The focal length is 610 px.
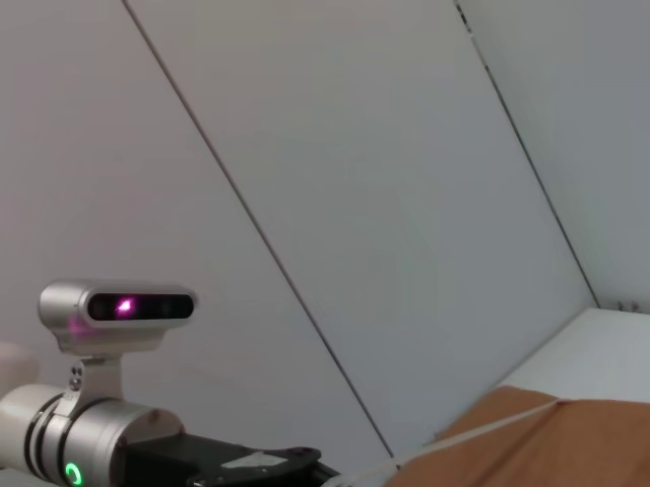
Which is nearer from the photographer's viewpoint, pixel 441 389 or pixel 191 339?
pixel 191 339

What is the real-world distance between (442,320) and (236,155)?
371 millimetres

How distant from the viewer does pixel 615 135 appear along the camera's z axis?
764 millimetres

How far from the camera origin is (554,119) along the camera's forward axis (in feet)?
2.73

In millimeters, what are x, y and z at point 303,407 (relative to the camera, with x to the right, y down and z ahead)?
(-38, 217, 824)

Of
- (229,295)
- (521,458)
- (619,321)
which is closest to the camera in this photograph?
(521,458)

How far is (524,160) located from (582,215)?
0.11m

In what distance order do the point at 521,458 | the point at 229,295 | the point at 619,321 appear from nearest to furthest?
the point at 521,458, the point at 229,295, the point at 619,321

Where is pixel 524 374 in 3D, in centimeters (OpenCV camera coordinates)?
(27.6, 18.7, 88.7)

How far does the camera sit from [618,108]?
74.3cm

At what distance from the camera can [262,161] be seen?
2.569 feet

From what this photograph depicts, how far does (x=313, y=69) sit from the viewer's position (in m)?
0.79

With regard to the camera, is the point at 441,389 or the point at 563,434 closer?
the point at 563,434

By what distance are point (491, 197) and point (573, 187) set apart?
111 mm

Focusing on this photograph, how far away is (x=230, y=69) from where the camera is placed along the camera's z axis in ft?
2.50

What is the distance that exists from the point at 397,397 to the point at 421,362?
5.9 cm

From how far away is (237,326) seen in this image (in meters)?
0.79

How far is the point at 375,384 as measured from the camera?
85.5 centimetres

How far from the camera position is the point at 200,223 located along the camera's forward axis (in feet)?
2.50

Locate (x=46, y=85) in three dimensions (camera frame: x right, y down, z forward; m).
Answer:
(-0.320, -0.179, 0.696)

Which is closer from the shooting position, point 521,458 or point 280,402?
point 521,458

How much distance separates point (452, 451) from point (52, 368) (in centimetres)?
49.7

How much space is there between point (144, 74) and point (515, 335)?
62.5cm
